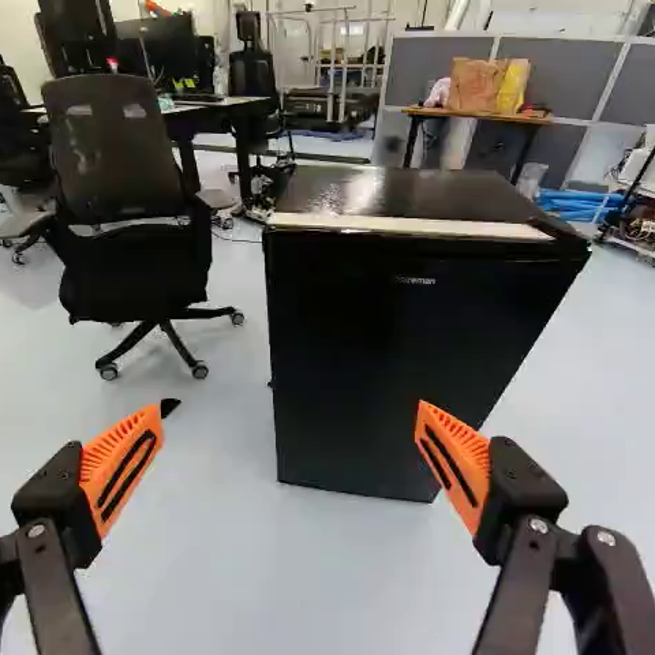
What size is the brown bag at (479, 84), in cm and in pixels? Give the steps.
Actual span ≈ 32.2 cm
Endpoints: (451, 82), (500, 87)
Span in the image = sqrt((500 - 451)^2 + (87 - 82)^2) = 49 px
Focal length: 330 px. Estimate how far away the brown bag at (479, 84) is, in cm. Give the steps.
Distance = focal length * actual span / span in the image = 330 * 32.2 / 49 = 216.9 cm
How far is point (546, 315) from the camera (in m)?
0.503
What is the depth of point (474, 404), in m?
0.647
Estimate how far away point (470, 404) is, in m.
0.648
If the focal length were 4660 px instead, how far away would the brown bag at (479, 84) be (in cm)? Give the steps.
Distance = focal length * actual span / span in the image = 4660 * 32.2 / 49 = 3062.3 cm
